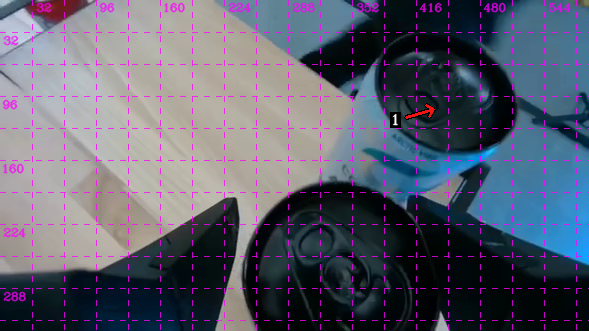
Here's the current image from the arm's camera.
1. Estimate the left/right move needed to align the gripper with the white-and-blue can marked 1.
38mm right
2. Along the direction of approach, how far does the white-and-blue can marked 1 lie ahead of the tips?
Roughly 10mm
